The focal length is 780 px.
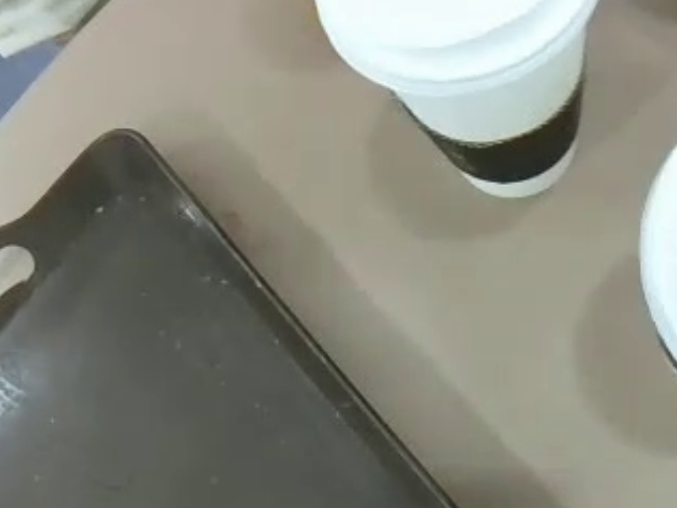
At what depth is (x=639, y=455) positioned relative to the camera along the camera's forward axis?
32.3cm

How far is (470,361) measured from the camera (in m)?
0.36

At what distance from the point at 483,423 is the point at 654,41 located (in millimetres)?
208

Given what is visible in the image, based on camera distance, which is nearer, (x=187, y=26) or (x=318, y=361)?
(x=318, y=361)

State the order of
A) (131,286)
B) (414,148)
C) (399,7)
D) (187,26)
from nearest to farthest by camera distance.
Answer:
(399,7)
(414,148)
(131,286)
(187,26)

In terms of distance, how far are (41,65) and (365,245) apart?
152.3cm

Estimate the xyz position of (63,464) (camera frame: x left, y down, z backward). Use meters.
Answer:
(0.159, 0.118, -0.416)

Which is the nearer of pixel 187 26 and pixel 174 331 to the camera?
pixel 174 331

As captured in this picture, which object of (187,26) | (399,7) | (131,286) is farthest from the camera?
(187,26)

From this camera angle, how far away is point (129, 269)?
0.43m

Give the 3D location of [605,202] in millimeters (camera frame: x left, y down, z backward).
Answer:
(-125, -26, -352)

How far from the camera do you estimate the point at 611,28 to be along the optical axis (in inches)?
14.55

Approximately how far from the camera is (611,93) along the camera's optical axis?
362mm

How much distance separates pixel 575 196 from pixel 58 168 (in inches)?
12.12

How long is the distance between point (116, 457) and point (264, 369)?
10.1 centimetres

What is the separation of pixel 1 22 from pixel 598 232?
19.40 inches

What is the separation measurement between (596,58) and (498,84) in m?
0.17

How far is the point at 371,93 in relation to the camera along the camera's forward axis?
1.328ft

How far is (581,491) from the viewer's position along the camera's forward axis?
0.33 meters

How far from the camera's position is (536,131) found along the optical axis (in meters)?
0.28

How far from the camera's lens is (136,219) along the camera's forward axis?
1.421 ft

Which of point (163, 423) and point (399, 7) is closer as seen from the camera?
point (399, 7)

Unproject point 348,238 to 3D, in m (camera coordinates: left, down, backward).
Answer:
(-0.005, -0.008, -0.391)
